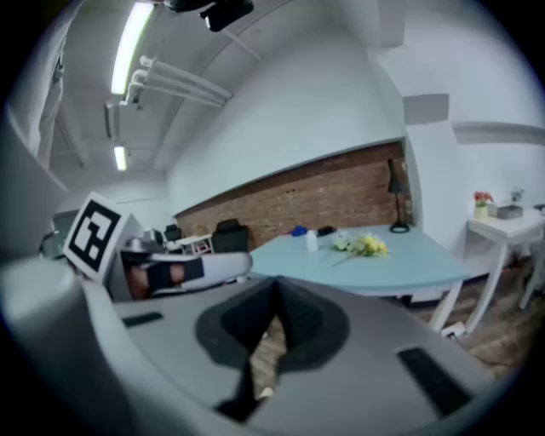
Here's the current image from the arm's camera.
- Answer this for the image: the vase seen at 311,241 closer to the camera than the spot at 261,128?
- Yes.
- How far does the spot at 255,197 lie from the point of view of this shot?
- Roughly 165.3 cm.
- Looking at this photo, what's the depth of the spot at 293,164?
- 115.4 cm or so.
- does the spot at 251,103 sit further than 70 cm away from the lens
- Yes.
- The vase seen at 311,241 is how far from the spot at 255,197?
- Roughly 108.6 cm in a straight line.
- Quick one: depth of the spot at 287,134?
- It's 113.7 cm away.
